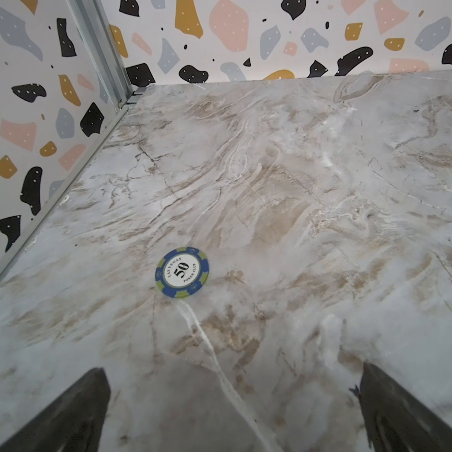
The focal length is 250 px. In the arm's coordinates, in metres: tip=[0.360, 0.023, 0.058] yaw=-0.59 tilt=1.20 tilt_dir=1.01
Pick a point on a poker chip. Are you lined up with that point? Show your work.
Poker chip: pixel (181, 272)
Where the gripper would land, going straight down: (242, 403)
Error right in the image ≈ -0.042 m
Error up in the image ≈ 0.077 m
Image right, in the arm's axes = (cos(yaw), sin(yaw)) = (cos(-0.59), sin(-0.59)) = (0.831, -0.556)
Image up, in the arm's axes = (-sin(yaw), cos(yaw)) = (0.556, 0.831)
Move = error right × image right + error up × image up = -0.042 × (0.831, -0.556) + 0.077 × (0.556, 0.831) = (0.008, 0.087) m
Target = tip + move = (0.360, 0.023) + (0.008, 0.087) = (0.368, 0.110) m
Length of the move = √(0.008² + 0.087²) = 0.087 m
Lined up (within 0.02 m)? 0.087 ≥ 0.02, so no
